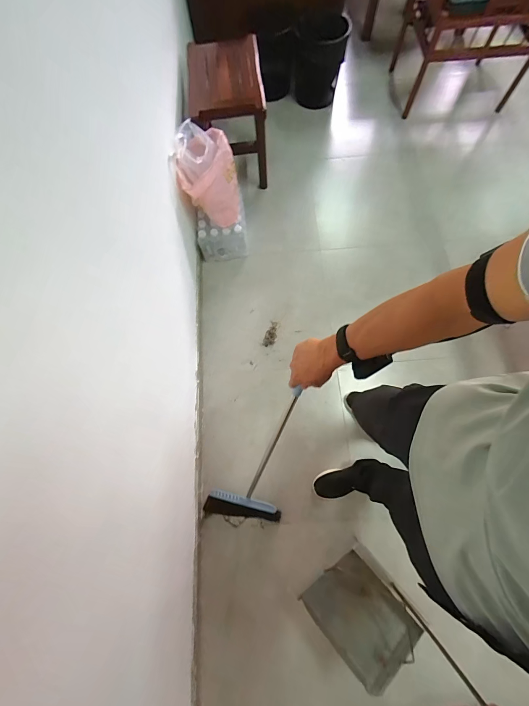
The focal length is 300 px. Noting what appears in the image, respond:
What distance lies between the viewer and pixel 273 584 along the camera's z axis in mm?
1114

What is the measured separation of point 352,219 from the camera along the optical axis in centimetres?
160.1

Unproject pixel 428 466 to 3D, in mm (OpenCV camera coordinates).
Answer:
(219, 151, 402)

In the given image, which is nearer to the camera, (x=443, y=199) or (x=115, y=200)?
(x=115, y=200)

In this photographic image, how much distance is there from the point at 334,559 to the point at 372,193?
1.696 metres

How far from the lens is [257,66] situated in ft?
3.994

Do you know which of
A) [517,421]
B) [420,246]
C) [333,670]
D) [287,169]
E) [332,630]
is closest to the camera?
[517,421]

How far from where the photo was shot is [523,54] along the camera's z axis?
4.883 feet

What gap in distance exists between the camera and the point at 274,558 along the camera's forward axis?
3.707 ft

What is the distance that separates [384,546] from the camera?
1030 mm

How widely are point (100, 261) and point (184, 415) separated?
2.336 feet

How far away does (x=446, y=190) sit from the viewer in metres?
1.599

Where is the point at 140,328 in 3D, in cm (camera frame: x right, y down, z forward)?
(-50.6, -9.9, 123.0)

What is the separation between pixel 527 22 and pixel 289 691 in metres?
2.959

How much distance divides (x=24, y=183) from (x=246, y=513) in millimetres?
1467

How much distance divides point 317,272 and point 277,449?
94.1 centimetres

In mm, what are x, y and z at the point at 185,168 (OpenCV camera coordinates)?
(-301, -699, 1142)

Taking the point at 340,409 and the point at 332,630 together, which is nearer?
the point at 332,630

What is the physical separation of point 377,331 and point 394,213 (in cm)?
145.2

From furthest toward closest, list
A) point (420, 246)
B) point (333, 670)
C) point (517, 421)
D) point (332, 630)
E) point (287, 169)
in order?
point (287, 169)
point (420, 246)
point (333, 670)
point (332, 630)
point (517, 421)

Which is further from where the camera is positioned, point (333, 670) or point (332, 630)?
point (333, 670)

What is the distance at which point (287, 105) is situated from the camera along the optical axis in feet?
5.542

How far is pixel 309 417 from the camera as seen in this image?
1247 millimetres
